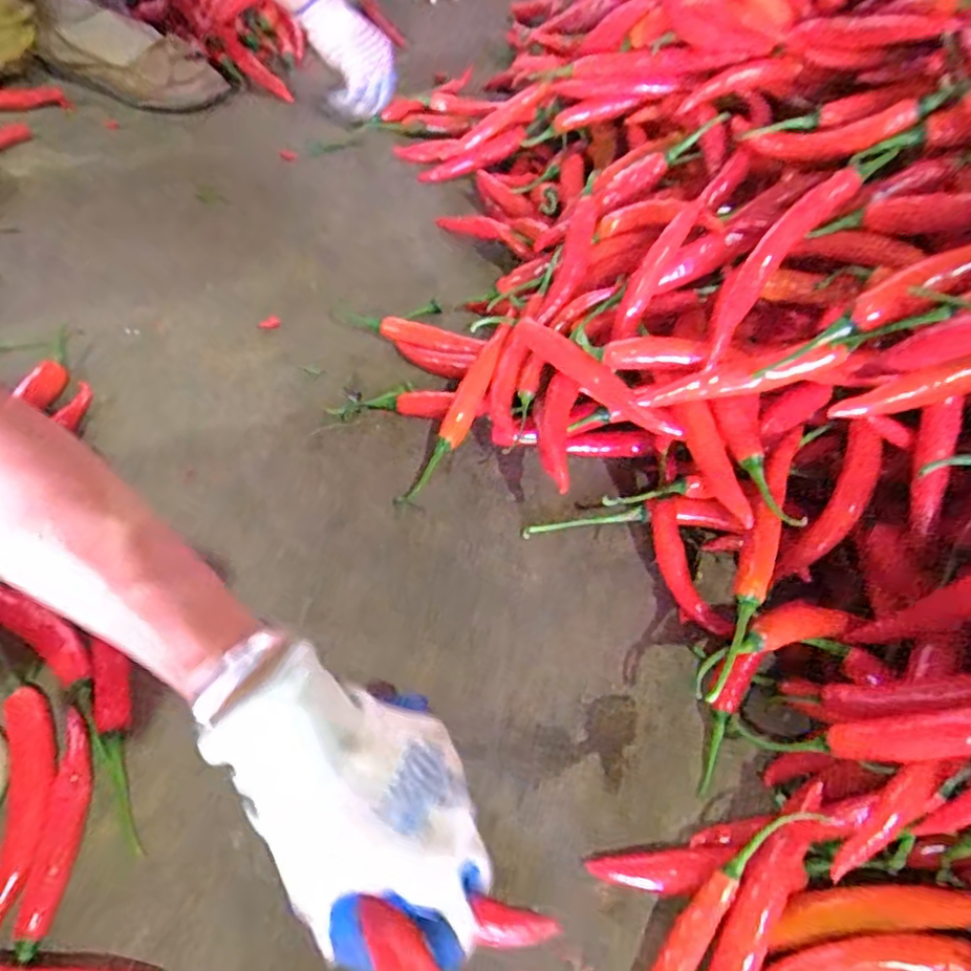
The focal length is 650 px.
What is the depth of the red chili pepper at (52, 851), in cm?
32.5
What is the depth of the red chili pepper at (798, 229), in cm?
39.5
